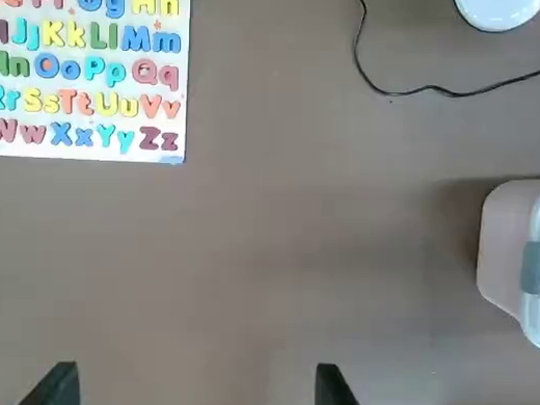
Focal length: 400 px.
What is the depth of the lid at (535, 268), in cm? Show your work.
True span: about 18.1 cm
Edges: (535, 205), (535, 344)
Span in pixels = 344 - 205 = 139 px
Distance from the camera = focal length * true span / span in pixels = 400 * 18.1 / 139 = 52.1 cm
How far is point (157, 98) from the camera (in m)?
0.581
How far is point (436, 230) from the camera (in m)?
0.633
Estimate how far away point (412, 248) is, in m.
0.637
